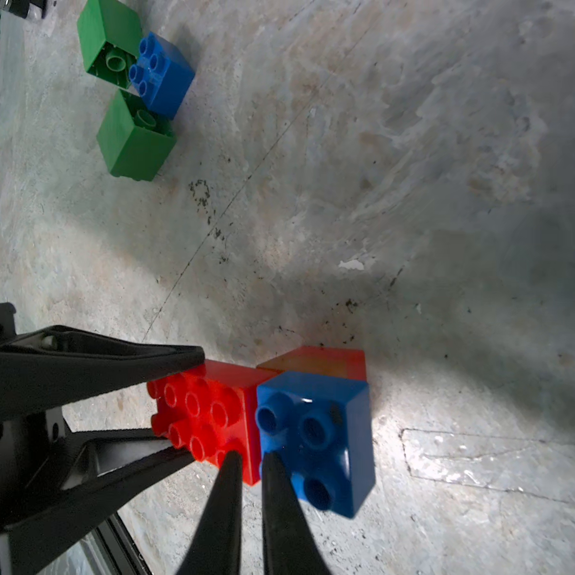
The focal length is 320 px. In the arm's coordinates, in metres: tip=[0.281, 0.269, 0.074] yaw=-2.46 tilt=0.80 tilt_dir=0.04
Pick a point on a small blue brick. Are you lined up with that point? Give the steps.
Small blue brick: at (160, 73)
Going straight down, the gripper lands at: (263, 455)
Offset right in the picture ≈ -0.108 m
Offset up in the picture ≈ 0.168 m
Picture right, in the arm's axes = (cos(yaw), sin(yaw)) = (cos(-2.46), sin(-2.46)) = (-0.777, -0.630)
Picture up, in the arm's axes = (-sin(yaw), cos(yaw)) = (0.630, -0.777)
Move = offset right * picture right + offset up * picture up = -0.108 * (-0.777, -0.630) + 0.168 * (0.630, -0.777) = (0.190, -0.062) m
Target = tip + move = (0.281, 0.269) + (0.190, -0.062) = (0.471, 0.207) m
Distance to move = sqrt(0.190^2 + (-0.062)^2) = 0.200 m
Lined up (within 0.02 m)? 0.200 >= 0.02, so no
